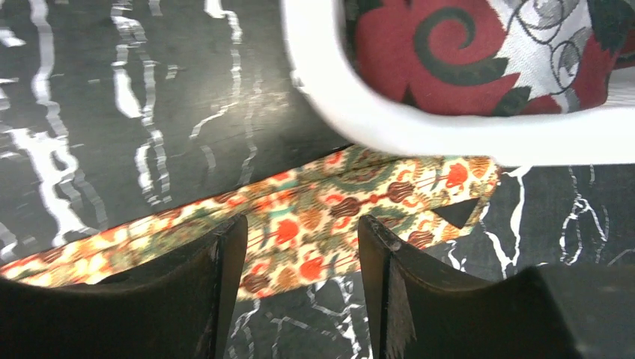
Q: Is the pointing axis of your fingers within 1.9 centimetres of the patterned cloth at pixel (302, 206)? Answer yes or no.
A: no
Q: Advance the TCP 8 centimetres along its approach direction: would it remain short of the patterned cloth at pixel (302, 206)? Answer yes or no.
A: no
